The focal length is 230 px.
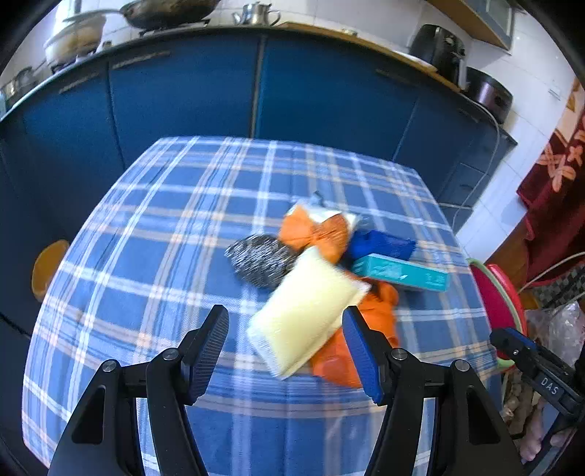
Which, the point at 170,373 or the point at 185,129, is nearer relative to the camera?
the point at 170,373

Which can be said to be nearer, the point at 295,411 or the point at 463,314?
the point at 295,411

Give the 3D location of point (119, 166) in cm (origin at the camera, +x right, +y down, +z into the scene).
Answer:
(-47.6, -23.7, 47.6)

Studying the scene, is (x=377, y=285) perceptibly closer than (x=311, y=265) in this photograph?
No

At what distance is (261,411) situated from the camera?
0.132 metres

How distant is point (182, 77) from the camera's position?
0.361 meters

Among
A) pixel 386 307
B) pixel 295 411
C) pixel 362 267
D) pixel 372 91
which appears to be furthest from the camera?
pixel 372 91

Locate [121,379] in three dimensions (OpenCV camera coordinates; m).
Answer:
(-0.061, 0.047, 0.056)

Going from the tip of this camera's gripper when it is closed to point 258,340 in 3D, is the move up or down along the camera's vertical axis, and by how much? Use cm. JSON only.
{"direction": "down", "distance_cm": 3.0}

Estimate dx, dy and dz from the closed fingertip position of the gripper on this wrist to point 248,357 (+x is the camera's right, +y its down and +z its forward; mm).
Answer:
(-29, 47, 28)

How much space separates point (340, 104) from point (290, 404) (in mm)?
625

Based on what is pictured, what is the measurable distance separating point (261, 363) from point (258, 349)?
15 millimetres

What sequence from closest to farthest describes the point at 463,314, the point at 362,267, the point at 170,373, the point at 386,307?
the point at 170,373, the point at 386,307, the point at 362,267, the point at 463,314

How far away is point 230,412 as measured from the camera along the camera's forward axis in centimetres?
12.8

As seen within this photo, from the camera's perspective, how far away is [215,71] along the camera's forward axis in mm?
374

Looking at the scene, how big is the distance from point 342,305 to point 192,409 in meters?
0.134

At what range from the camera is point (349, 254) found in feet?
0.677

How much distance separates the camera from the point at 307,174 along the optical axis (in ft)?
1.074

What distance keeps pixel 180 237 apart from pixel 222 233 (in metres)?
0.047

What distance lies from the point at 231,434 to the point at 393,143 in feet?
2.570

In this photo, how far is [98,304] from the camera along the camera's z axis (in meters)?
0.155

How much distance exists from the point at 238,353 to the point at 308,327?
0.197 feet

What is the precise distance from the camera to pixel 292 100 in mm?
471

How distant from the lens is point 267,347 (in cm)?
14.6

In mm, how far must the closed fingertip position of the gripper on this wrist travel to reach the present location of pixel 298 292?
25

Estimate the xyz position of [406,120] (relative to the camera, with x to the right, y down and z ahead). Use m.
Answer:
(0.368, -0.403, 0.545)

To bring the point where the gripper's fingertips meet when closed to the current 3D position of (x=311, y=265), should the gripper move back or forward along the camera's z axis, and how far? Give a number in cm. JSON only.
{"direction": "forward", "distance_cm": 2.8}
